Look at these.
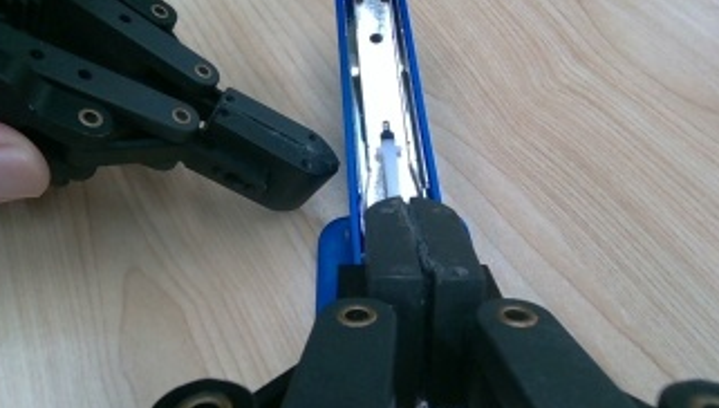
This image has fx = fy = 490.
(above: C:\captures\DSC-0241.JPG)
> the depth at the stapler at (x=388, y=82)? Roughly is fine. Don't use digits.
One hundred fifty-one millimetres
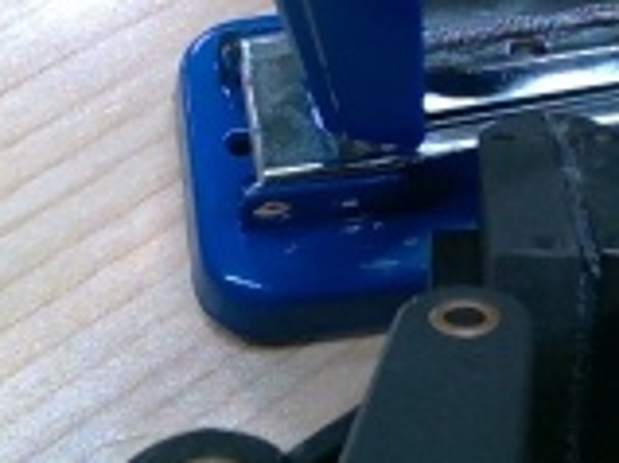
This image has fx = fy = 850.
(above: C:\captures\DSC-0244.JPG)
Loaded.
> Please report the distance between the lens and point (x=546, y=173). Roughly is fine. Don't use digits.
Seventy-two millimetres
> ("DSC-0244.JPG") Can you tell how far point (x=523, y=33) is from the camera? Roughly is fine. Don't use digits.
One hundred one millimetres
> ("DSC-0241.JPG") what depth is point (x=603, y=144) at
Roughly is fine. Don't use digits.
One hundred eighty-two millimetres
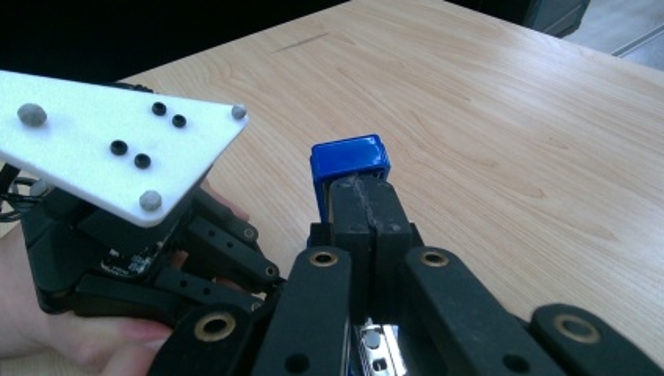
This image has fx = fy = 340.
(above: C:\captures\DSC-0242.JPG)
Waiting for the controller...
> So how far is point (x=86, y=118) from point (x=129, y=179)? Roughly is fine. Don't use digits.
Twenty-one millimetres
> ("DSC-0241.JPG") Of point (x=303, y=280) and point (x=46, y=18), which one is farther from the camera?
Point (x=303, y=280)
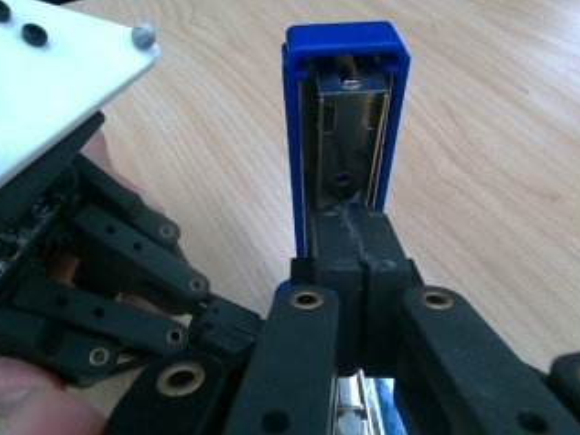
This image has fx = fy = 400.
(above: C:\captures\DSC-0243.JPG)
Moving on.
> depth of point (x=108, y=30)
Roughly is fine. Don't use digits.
Ninety-six millimetres
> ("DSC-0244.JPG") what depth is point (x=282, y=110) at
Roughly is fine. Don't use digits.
One hundred ten millimetres
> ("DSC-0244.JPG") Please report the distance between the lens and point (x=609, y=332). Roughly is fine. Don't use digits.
Sixty-one millimetres
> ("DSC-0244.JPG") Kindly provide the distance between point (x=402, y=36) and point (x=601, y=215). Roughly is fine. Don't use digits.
Twenty-six millimetres
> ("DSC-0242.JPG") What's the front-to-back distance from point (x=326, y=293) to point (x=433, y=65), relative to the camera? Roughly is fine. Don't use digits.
Three hundred thirty-three millimetres
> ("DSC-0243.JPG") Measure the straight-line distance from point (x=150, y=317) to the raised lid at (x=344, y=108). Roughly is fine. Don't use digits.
Eighty-seven millimetres
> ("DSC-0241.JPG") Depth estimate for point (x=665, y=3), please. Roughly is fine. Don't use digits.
Two hundred twenty-one millimetres
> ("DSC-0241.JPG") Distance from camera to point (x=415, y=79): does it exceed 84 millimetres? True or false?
True
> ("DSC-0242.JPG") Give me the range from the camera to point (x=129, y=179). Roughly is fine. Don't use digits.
Ninety-four millimetres
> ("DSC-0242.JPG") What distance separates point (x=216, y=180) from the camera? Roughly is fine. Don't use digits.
Two hundred eighty-seven millimetres
